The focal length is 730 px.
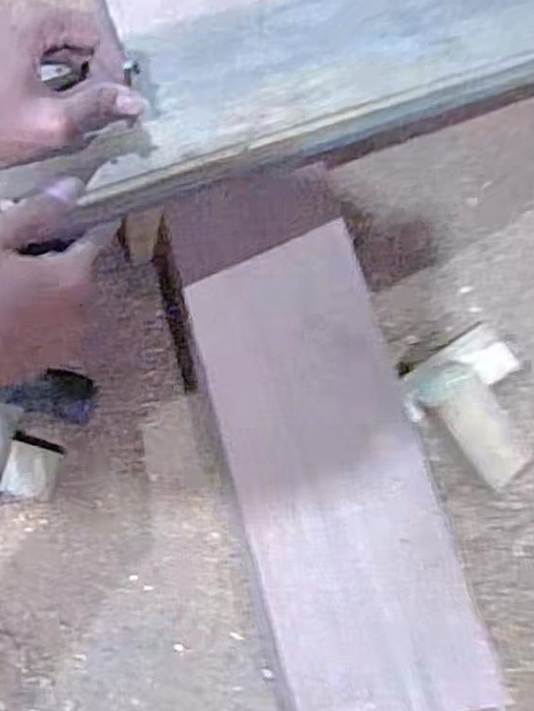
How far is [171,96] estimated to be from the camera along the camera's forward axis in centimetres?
46.5

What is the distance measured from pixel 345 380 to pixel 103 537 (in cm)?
18.8

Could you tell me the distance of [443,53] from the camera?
20.06 inches

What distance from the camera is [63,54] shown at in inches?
17.43

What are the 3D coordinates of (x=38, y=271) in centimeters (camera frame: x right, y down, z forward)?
(-11.9, -4.3, 36.5)

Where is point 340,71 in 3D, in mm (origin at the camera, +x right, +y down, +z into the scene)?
(44, -182, 487)

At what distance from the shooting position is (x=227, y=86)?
0.475m

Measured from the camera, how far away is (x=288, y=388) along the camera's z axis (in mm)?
471

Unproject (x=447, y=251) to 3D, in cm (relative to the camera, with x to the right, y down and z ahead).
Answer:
(12.8, -7.6, 56.7)

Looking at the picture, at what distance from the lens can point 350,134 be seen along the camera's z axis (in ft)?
1.564

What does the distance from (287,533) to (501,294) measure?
0.798 feet

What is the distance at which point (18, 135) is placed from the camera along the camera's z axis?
1.270 ft

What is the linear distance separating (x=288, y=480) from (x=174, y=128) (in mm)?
228

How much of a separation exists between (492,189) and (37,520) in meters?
0.415

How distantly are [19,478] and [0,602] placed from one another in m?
0.079

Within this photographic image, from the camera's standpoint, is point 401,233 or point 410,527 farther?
point 401,233

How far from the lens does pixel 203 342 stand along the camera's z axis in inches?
18.61

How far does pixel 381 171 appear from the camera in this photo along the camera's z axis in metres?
0.581

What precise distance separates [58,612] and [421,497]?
0.780 feet
